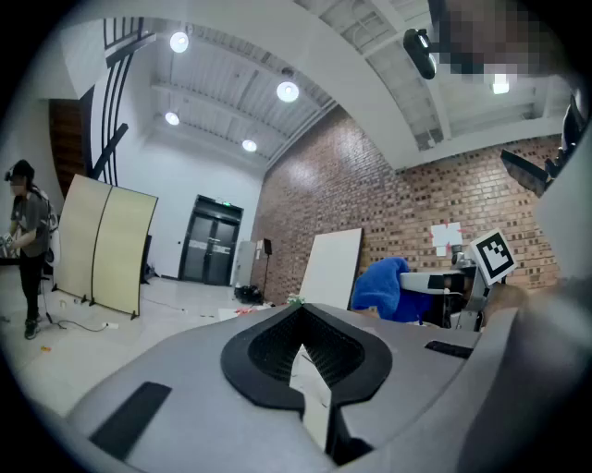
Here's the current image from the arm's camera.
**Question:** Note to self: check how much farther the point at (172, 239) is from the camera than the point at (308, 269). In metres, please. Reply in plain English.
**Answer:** Roughly 1.60 meters.

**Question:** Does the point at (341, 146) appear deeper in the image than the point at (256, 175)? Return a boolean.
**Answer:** false

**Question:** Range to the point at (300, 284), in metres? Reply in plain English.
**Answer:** Depth: 2.55 meters.

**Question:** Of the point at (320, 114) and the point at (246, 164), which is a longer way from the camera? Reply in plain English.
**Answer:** The farther one is the point at (246, 164).

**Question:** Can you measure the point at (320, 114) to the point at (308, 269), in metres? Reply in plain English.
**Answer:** It comes to 4.45 meters.

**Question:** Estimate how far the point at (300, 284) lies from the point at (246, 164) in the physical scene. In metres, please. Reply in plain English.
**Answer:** approx 5.70 meters

